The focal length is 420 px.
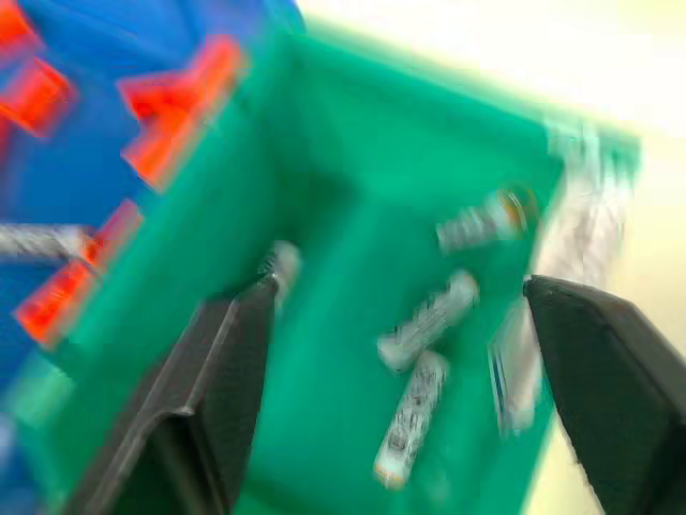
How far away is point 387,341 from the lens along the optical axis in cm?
20.3

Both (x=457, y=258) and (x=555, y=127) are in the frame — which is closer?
(x=555, y=127)

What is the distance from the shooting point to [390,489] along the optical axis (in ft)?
0.607

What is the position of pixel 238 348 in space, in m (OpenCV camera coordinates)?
(-0.017, 0.015, 0.071)

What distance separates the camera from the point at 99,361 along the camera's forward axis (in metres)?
0.135

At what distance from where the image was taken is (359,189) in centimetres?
23.0

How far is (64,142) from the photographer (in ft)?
0.818

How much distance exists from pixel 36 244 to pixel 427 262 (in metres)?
0.200

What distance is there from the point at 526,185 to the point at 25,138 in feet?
0.917

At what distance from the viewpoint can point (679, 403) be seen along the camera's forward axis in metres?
0.058

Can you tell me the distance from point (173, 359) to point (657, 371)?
72 millimetres

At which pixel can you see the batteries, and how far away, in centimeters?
(428, 318), 20.3 centimeters

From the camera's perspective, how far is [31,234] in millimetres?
218

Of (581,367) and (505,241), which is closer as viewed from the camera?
(581,367)

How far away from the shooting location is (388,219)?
8.89 inches

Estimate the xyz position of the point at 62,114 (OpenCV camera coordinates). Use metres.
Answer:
(-0.169, -0.088, 0.257)

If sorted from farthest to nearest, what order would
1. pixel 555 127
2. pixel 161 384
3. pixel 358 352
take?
pixel 358 352, pixel 555 127, pixel 161 384

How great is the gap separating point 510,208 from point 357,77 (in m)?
0.088
